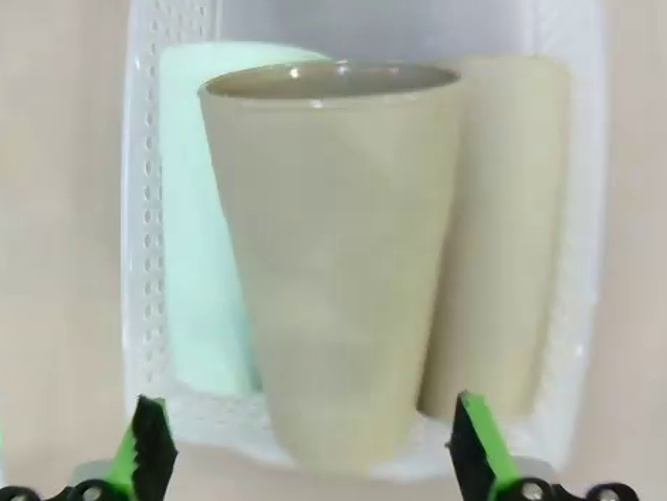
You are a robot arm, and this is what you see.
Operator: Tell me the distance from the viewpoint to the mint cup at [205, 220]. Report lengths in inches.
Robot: 8.3 in.
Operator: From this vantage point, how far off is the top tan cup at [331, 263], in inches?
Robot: 6.3 in.
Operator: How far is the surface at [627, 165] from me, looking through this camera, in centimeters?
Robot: 25.7 cm.
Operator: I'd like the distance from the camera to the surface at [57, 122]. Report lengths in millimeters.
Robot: 310 mm.
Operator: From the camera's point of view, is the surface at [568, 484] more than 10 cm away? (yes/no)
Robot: Yes.
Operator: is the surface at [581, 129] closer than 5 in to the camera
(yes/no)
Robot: No.
